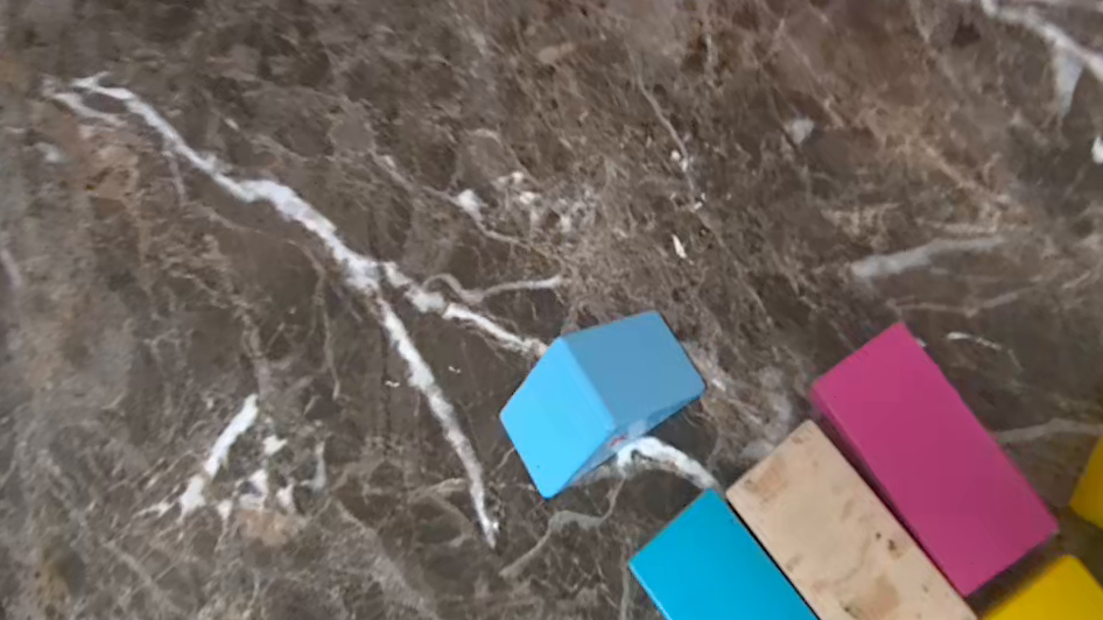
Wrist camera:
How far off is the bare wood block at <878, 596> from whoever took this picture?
Along the camera's viewing axis, the bare wood block at <878, 596> is 0.19 m out.
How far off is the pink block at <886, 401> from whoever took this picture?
Along the camera's viewing axis, the pink block at <886, 401> is 0.20 m out.
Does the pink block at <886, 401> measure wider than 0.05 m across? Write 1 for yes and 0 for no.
0
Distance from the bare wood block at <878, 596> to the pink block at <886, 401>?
The straight-line distance between the pink block at <886, 401> and the bare wood block at <878, 596> is 0.05 m.
